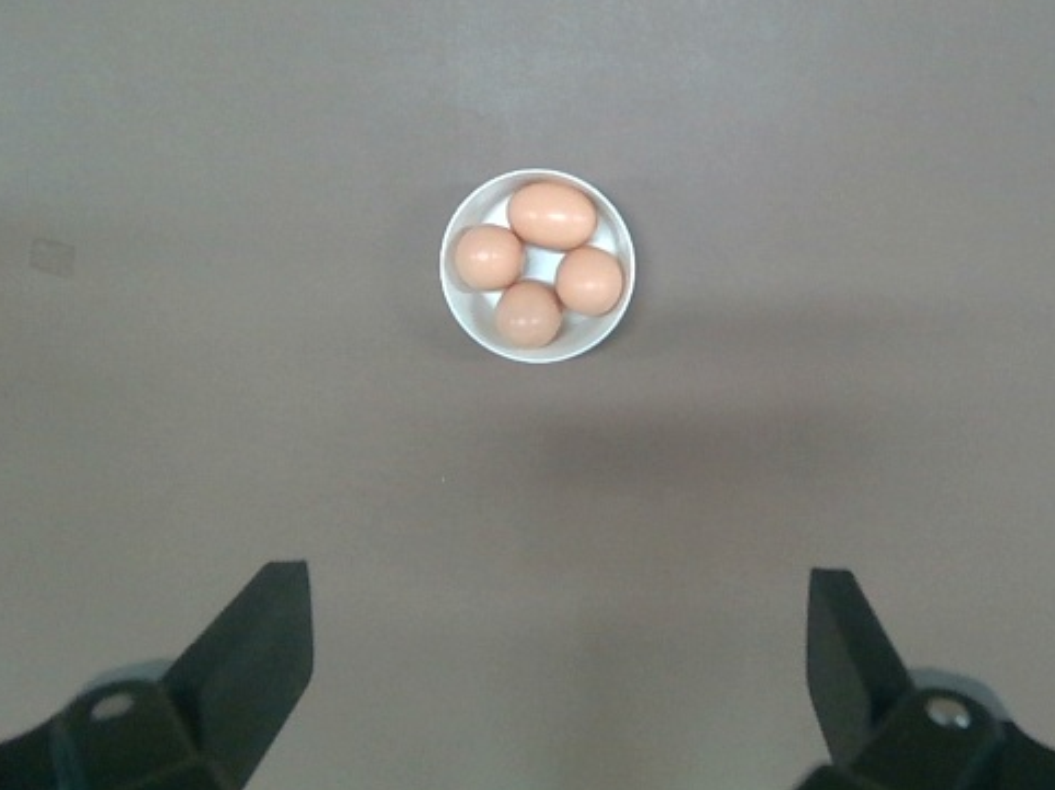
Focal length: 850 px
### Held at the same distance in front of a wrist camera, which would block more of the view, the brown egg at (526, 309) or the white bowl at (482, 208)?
The white bowl.

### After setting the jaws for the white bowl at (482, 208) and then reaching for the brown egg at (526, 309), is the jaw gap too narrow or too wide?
Too wide.

